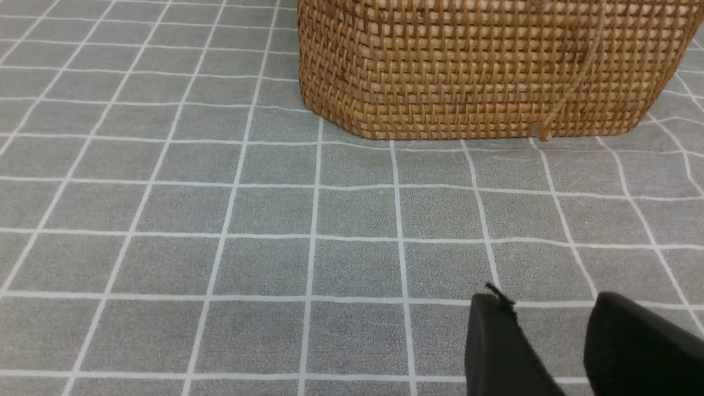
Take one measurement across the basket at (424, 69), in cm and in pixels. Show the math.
True size ~ 23.0 cm
Opposite edges: (299, 70), (675, 70)
Size in pixels = 675 - 299 = 376 px
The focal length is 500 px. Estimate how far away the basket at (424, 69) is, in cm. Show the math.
Depth = focal length * true size / size in pixels = 500 * 23.0 / 376 = 30.6 cm
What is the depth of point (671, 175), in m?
0.307
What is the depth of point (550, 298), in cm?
23.6
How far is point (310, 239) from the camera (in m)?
0.254
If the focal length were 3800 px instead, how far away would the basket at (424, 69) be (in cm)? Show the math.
Depth = focal length * true size / size in pixels = 3800 * 23.0 / 376 = 232.4 cm
